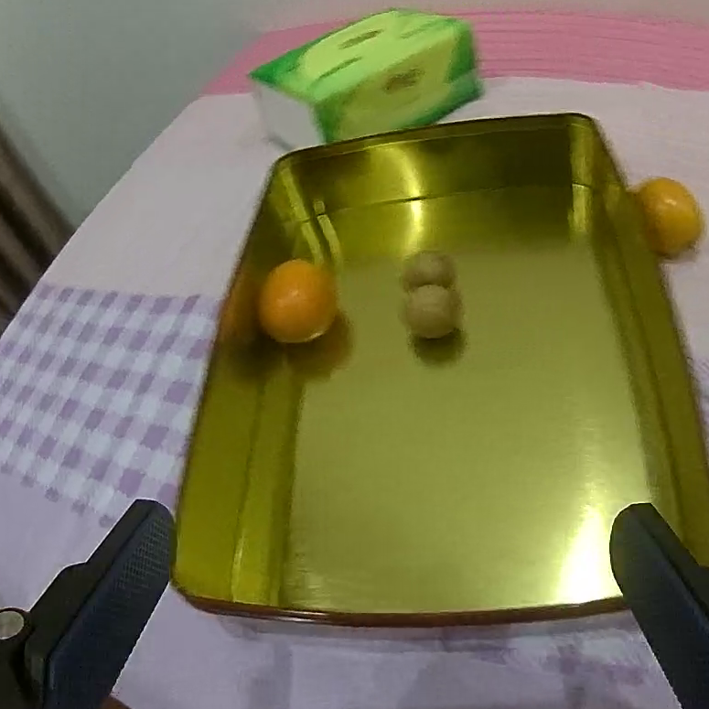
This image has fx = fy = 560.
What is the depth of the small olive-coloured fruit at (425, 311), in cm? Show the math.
Real size ≈ 2.6 cm
Edges: (402, 311), (461, 311)
Size in the image = 461 − 402 = 59 px
Depth = focal length × real size / size in the image = 560 × 2.6 / 59 = 24.7 cm
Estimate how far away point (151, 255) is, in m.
0.355
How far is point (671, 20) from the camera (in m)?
0.419
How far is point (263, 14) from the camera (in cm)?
56.0
